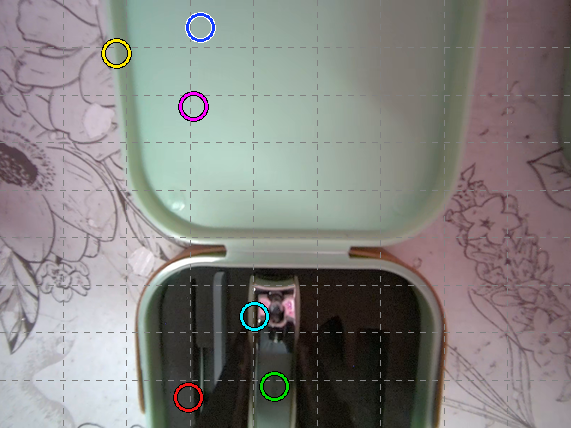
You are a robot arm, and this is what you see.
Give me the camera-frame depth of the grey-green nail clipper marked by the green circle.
~0.069 m

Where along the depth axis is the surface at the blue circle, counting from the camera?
~0.073 m

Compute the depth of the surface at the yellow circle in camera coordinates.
~0.070 m

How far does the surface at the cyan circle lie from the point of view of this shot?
~0.084 m

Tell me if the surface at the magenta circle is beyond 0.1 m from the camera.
no

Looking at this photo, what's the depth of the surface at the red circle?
~0.096 m

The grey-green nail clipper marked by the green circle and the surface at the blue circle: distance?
~0.102 m

